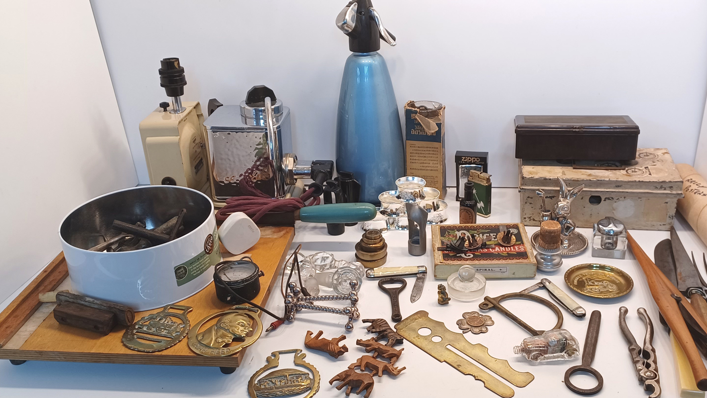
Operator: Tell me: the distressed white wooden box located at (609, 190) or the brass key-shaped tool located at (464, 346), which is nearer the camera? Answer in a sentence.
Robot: Between the distressed white wooden box located at (609, 190) and the brass key-shaped tool located at (464, 346), the one that comes first in depth is the brass key-shaped tool.
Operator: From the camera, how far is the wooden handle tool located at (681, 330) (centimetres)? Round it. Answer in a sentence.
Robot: Looking through the camera, the wooden handle tool located at (681, 330) is about 82 cm away.
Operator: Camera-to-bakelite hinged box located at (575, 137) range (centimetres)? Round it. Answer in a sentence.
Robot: The range from the camera to the bakelite hinged box located at (575, 137) is 111 cm.
